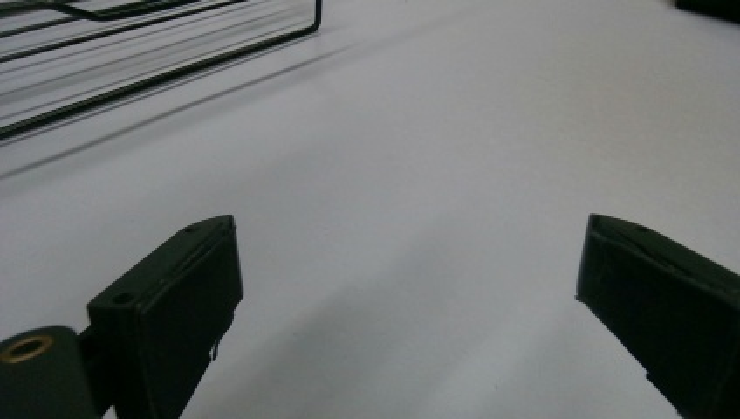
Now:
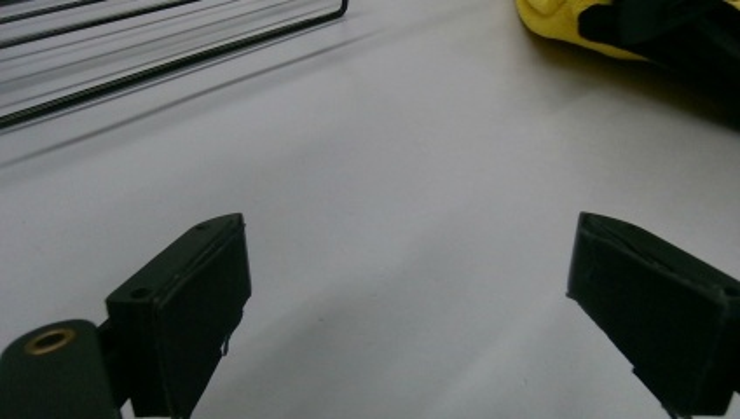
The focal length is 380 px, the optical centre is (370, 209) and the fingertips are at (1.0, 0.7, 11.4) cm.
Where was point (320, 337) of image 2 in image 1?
[314, 344]
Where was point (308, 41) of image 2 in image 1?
[282, 56]
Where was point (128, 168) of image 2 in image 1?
[112, 182]
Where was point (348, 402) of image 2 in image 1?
[344, 409]
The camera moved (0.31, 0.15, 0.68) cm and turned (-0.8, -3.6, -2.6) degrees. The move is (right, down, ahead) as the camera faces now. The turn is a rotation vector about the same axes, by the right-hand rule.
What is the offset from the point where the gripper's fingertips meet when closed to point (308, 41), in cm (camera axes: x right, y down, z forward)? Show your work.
Match in image 1: (282, 56)
Lens distortion: small
Without the rotation = (282, 56) rotated by (0.8, 3.6, 2.6) degrees = (313, 48)
Shift in y = 48 - 41 = 7 px, too small to triangulate
Depth: about 22.9 cm
Right of the camera = (x - centre x) * depth / focal length = (308 - 370) * 22.9 / 380 = -3.7 cm
Down from the camera = (y - centre y) * depth / focal length = (41 - 209) * 22.9 / 380 = -10.1 cm
From the fingertips = (right, down, depth) - fingertips = (-3.7, -10.1, 22.9) - (1.0, 0.7, 11.4) = (-4.7, -10.8, 11.5) cm
Between the fingers? no
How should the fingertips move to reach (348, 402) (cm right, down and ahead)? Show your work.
Match in image 1: (344, 409)
Lens distortion: small
Without the rotation = (344, 409) rotated by (0.8, 3.6, 2.6) degrees = (359, 401)
Shift in x = 359 - 348 = 11 px
Pixels from centre = 359 - 370 = -11 px
Depth = (focal length * move right - pixels from centre * move ahead) / shift = (380 * 0.31 - (-11) * 0.68) / 11 = (117.8 - (-7.48)) / 11 = 125.28 / 11 = 11.4 cm
Right of the camera = (x - centre x) * depth / focal length = (348 - 370) * 11.4 / 380 = -0.7 cm
Down from the camera = (y - centre y) * depth / focal length = (402 - 209) * 11.4 / 380 = 5.8 cm
From the fingertips = (right, down, depth) - fingertips = (-0.7, 5.8, 11.4) - (1.0, 0.7, 11.4) = (-1.7, 5.1, 0.0) cm
Between the fingers? no
